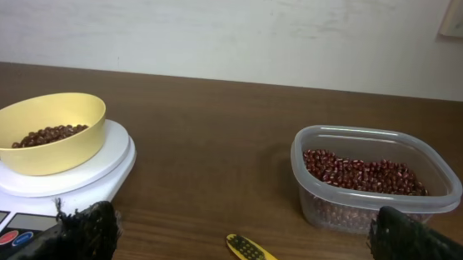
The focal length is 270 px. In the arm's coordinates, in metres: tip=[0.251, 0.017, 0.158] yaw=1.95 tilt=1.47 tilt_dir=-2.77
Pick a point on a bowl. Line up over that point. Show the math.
Bowl: at (47, 149)
Where the gripper would land: below the image
Error right in the image ~ -0.192 m
Error up in the image ~ 0.144 m
Image right, in the arm's axes = (cos(yaw), sin(yaw)) = (cos(1.95), sin(1.95)) = (-0.370, 0.929)
Image up, in the arm's axes = (-sin(yaw), cos(yaw)) = (-0.929, -0.370)
Move = error right * image right + error up * image up = -0.192 * (-0.370, 0.929) + 0.144 * (-0.929, -0.370) = (-0.063, -0.232) m
Goal = tip + move = (0.251, 0.017) + (-0.063, -0.232) = (0.188, -0.215) m
Distance to move = sqrt((-0.063)**2 + (-0.232)**2) = 0.240 m
Lined up already (within 0.02 m)? 0.240 >= 0.02, so no
